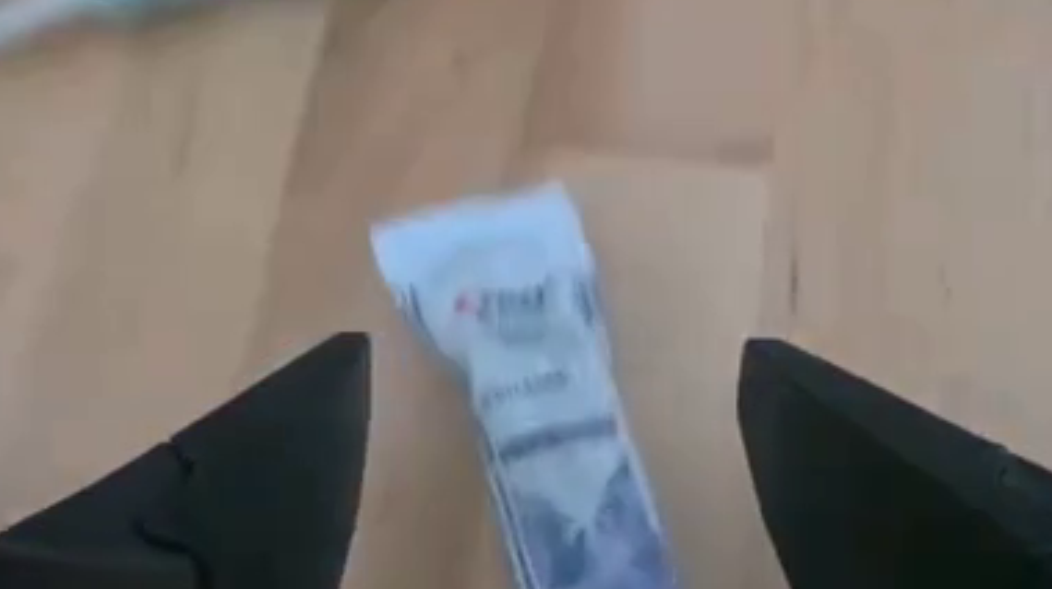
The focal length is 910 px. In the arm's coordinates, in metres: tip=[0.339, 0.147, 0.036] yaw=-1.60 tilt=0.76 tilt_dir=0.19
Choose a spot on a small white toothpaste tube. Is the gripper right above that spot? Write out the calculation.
Small white toothpaste tube: pixel (538, 438)
Going straight down, the gripper lands at: (598, 409)
Gap right in the picture ~ -0.008 m
Gap up in the picture ~ -0.004 m
Picture right, in the arm's axes = (cos(yaw), sin(yaw)) = (cos(-1.60), sin(-1.60)) = (-0.029, -1.000)
Picture up, in the arm's axes = (-sin(yaw), cos(yaw)) = (1.000, -0.029)
Move = gap right * picture right + gap up * picture up = -0.008 * (-0.029, -1.000) + (-0.004) * (1.000, -0.029) = (-0.004, 0.008) m
Goal = tip + move = (0.339, 0.147) + (-0.004, 0.008) = (0.335, 0.155) m
Distance to move = sqrt((-0.004)**2 + 0.008**2) = 0.009 m
Lined up (within 0.02 m)? 0.009 < 0.02, so yes
